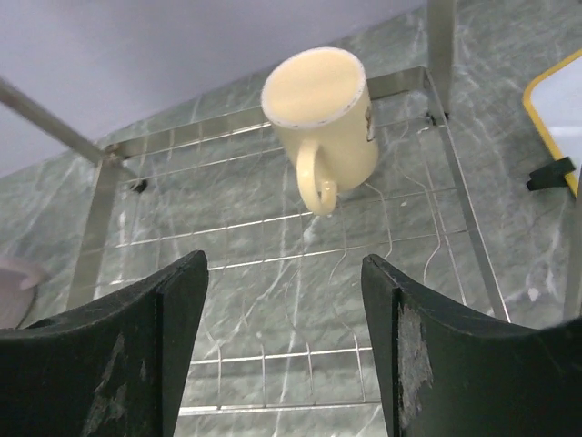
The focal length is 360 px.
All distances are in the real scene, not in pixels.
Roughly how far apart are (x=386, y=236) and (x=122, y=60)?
401mm

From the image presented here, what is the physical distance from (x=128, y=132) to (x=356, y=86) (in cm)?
41.2

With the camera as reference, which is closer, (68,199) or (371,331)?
(371,331)

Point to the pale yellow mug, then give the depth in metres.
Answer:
(327,108), 0.254 metres

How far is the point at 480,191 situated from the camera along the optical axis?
1.119 feet

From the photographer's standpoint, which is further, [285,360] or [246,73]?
[246,73]

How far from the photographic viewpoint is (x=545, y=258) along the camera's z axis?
0.985 ft

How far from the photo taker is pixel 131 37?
439 millimetres

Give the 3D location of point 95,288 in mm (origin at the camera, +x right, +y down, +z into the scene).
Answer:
(-241, 86, 424)

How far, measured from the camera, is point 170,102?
530 mm

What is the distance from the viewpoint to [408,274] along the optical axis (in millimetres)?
328

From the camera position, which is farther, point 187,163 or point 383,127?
point 187,163

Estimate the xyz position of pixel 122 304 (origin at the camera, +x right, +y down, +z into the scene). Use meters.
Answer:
(-0.045, 0.023, 0.091)

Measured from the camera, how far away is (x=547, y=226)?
31.0 centimetres

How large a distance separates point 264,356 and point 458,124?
309 millimetres

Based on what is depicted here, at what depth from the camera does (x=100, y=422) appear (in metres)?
0.071

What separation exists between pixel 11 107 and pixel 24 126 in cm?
21.9

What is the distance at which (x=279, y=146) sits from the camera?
43.7cm
